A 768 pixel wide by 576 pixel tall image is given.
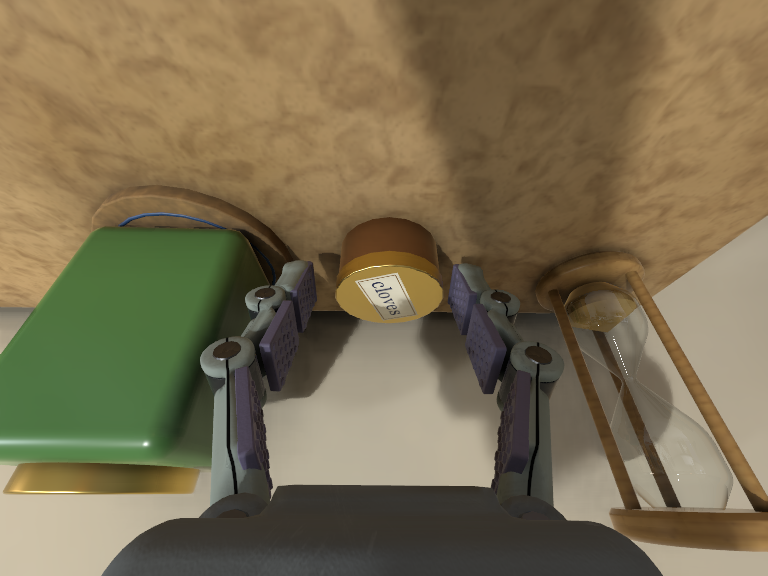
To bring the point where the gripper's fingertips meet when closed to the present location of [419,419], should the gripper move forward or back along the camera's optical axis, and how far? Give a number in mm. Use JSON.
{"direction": "forward", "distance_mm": 52}

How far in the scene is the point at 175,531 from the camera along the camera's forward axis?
0.042 meters

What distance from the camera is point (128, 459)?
0.090 m

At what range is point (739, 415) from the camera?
0.198 metres

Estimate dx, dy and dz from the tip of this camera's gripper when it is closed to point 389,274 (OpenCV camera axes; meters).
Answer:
(0.003, -0.010, -0.007)

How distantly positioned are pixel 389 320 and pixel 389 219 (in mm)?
56

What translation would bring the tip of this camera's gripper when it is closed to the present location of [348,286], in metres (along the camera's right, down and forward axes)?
(-0.016, -0.005, 0.001)

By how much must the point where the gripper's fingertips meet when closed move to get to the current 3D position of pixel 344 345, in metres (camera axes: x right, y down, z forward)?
(-0.028, 0.037, 0.079)

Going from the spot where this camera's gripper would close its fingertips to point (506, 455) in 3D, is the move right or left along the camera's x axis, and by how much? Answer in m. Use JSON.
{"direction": "right", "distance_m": 0.030}

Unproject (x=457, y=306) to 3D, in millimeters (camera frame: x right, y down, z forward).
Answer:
(34, 9, 140)

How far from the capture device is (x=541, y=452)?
0.072 m

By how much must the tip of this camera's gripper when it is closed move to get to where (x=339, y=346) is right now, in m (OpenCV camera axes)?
(-0.032, 0.038, 0.079)

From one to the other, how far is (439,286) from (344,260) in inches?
1.84

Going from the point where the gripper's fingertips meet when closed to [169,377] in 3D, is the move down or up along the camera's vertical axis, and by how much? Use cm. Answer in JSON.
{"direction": "down", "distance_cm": 2.5}

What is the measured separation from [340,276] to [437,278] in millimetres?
45

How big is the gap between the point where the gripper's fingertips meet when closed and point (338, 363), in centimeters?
9.2

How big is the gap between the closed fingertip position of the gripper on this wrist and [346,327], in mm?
95

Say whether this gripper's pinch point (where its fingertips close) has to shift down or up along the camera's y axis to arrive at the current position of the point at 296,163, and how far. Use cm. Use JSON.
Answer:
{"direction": "up", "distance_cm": 5.4}

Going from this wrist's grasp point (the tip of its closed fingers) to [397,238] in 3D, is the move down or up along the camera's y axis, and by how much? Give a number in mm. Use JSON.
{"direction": "up", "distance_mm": 27}

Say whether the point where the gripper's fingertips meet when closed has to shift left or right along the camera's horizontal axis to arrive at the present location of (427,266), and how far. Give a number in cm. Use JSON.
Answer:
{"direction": "right", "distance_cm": 2.0}
